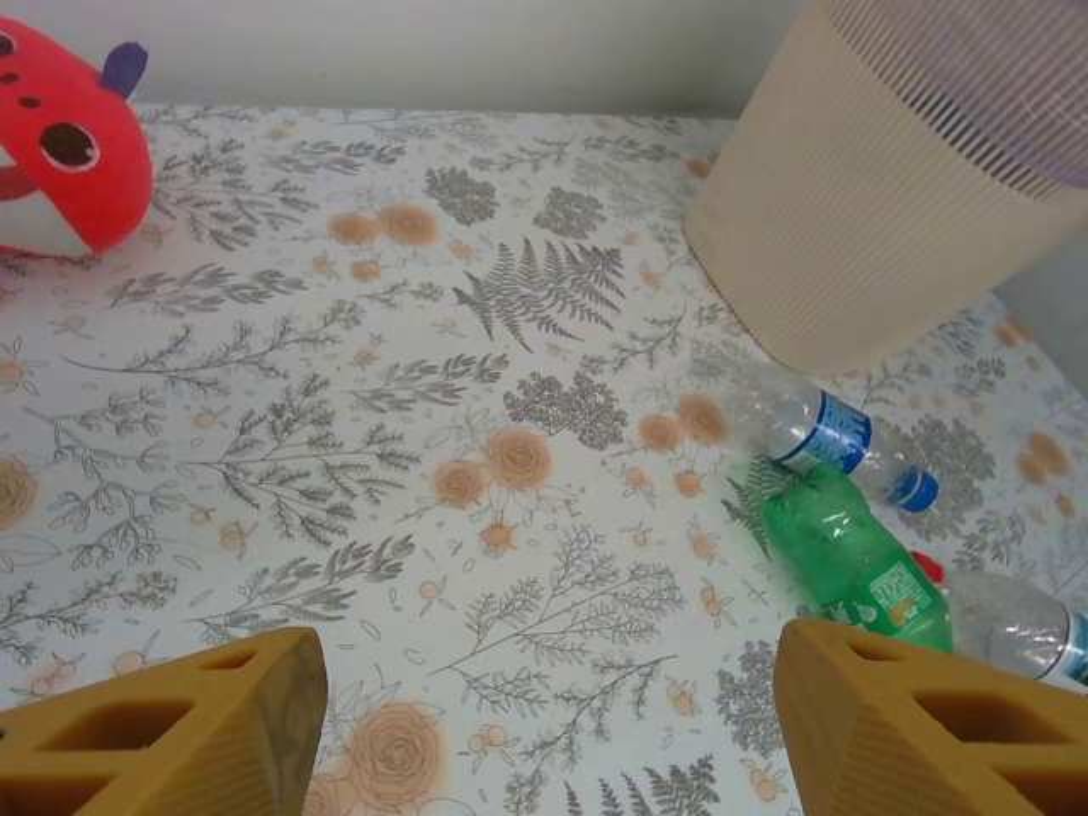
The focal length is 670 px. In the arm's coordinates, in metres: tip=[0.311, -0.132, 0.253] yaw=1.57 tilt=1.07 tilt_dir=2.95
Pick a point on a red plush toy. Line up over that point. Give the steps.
Red plush toy: at (68, 153)
Where the gripper would land: (364, 794)
Gap right in the image ~ -0.187 m
Gap up in the image ~ 0.262 m
Image right, in the arm's axes = (cos(yaw), sin(yaw)) = (cos(1.57), sin(1.57)) = (0.001, 1.000)
Image up, in the arm's axes = (-sin(yaw), cos(yaw)) = (-1.000, 0.001)
Move = gap right * image right + gap up * image up = -0.187 * (0.001, 1.000) + 0.262 * (-1.000, 0.001) = (-0.262, -0.187) m
New position = tip + move = (0.311, -0.132) + (-0.262, -0.187) = (0.049, -0.319) m
Length of the move = sqrt((-0.262)**2 + (-0.187)**2) = 0.322 m
Lined up already (within 0.02 m)? 0.322 >= 0.02, so no
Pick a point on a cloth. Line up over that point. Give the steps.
Cloth: at (578, 493)
Where the gripper would land: (364, 794)
Gap right in the image ~ 0.106 m
Gap up in the image ~ 0.163 m
Image right, in the arm's axes = (cos(yaw), sin(yaw)) = (cos(1.57), sin(1.57)) = (0.001, 1.000)
Image up, in the arm's axes = (-sin(yaw), cos(yaw)) = (-1.000, 0.001)
Move = gap right * image right + gap up * image up = 0.106 * (0.001, 1.000) + 0.163 * (-1.000, 0.001) = (-0.163, 0.106) m
New position = tip + move = (0.311, -0.132) + (-0.163, 0.106) = (0.148, -0.026) m
Length of the move = sqrt((-0.163)**2 + 0.106**2) = 0.194 m
Lined up already (within 0.02 m)? 0.194 >= 0.02, so no
